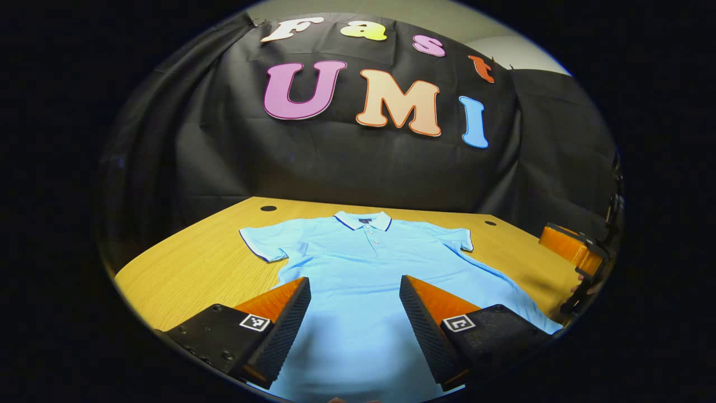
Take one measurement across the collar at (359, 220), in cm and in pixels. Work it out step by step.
Actual size ≈ 14.9 cm
Opposite edges: (339, 220), (391, 221)
Apparent size = √((391 − 339)² + (221 − 220)²) = 52 px
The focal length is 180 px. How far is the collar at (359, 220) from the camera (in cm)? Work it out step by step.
Distance = focal length × actual size / apparent size = 180 × 14.9 / 52 = 51.6 cm
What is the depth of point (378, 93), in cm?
53.1
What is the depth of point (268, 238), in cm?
33.2
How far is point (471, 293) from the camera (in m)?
0.195
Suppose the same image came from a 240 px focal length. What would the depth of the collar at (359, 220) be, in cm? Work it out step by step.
Distance = focal length × actual size / apparent size = 240 × 14.9 / 52 = 68.8 cm
